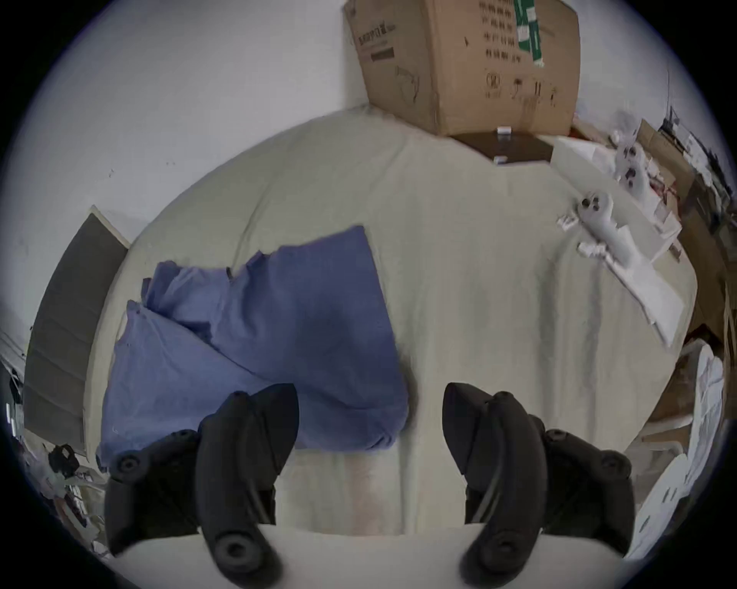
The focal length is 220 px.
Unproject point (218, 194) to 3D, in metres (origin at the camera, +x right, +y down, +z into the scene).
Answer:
(-0.423, -0.283, 0.480)

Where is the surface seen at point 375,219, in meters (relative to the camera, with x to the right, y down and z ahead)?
(0.009, -0.099, 0.273)

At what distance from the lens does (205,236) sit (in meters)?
0.371

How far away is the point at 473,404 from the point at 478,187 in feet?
1.013

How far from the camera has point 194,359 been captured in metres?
0.222

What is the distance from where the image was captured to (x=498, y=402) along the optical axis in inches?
2.69

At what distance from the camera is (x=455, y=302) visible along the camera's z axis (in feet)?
0.641

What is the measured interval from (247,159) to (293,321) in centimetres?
71.6

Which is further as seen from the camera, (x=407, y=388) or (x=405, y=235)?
(x=405, y=235)

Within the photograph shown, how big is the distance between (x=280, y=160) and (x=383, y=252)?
46.2 centimetres

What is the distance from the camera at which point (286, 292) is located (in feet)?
0.788

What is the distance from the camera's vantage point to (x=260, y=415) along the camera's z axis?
0.235 feet

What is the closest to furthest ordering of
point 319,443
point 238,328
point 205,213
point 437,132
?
point 319,443 → point 238,328 → point 437,132 → point 205,213

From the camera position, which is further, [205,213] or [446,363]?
[205,213]

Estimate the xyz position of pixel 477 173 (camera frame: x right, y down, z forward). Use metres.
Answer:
(0.178, -0.198, 0.292)

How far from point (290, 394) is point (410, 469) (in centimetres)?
11.5

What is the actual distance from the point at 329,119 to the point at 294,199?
575 millimetres

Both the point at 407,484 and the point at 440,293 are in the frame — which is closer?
the point at 407,484

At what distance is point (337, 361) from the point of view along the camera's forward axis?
18.8 cm

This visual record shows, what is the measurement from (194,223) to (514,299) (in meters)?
0.674

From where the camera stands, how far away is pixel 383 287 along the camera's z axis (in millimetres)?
219

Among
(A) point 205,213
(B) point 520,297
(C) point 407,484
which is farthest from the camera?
(A) point 205,213

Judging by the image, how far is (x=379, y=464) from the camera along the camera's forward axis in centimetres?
13.9
